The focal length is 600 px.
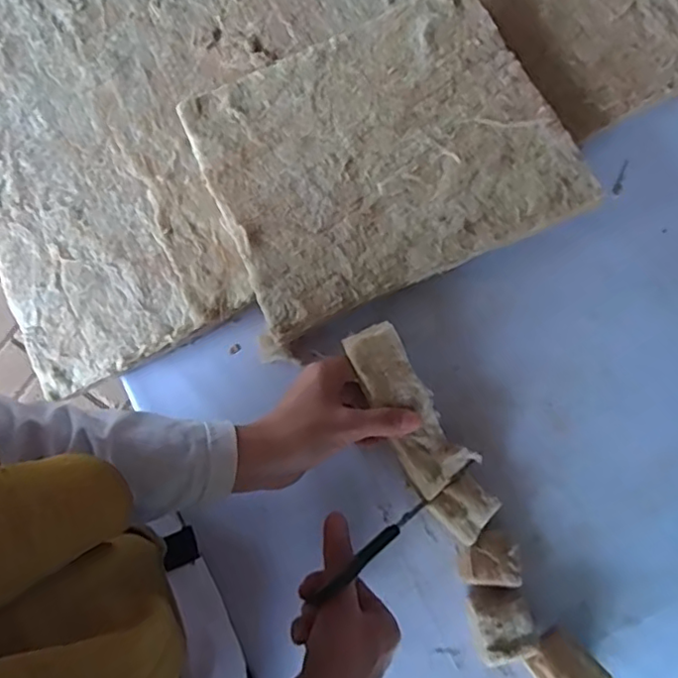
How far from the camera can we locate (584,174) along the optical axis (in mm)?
479

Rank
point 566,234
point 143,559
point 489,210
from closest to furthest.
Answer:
point 143,559 → point 489,210 → point 566,234

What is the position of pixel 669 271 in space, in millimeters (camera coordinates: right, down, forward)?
(283, -64, 530)

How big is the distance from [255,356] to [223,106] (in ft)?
0.71

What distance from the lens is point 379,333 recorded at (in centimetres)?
44.6

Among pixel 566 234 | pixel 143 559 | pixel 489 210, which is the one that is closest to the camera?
pixel 143 559

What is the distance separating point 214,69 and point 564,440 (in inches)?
17.43

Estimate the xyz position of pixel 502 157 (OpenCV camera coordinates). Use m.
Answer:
(0.131, -0.152, 0.480)

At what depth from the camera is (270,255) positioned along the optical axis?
47.1cm

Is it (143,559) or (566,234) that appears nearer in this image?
(143,559)

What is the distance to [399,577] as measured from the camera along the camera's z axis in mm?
500

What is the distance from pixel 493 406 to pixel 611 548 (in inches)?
5.34

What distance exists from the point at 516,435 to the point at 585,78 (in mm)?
315

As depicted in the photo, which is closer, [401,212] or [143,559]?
[143,559]

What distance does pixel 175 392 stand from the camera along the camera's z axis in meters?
0.52

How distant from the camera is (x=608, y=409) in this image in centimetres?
51.5

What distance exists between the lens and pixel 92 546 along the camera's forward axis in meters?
0.29

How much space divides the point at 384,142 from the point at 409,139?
0.070 feet

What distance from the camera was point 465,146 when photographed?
0.48 m

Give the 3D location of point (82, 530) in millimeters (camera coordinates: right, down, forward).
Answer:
(-119, 86, 280)

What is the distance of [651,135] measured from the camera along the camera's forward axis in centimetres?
54.2

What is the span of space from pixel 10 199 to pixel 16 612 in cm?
38.4
